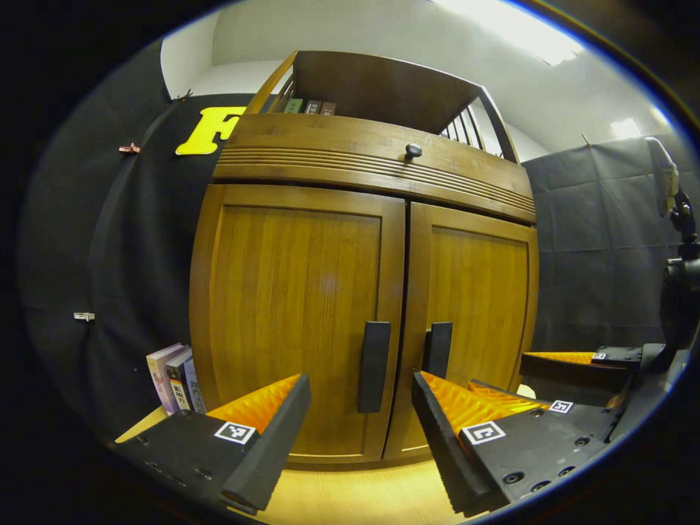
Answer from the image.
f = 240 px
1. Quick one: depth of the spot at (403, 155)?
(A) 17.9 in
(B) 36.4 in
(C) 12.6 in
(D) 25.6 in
C
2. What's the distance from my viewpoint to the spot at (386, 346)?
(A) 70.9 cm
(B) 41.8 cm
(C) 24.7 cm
C
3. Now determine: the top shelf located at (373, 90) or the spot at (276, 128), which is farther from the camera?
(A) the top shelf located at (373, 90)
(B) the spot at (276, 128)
A
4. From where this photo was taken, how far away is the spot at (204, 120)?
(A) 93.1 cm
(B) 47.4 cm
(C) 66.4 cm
C
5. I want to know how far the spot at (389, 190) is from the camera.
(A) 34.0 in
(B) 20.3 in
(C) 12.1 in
C
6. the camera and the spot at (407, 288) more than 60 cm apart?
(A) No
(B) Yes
A
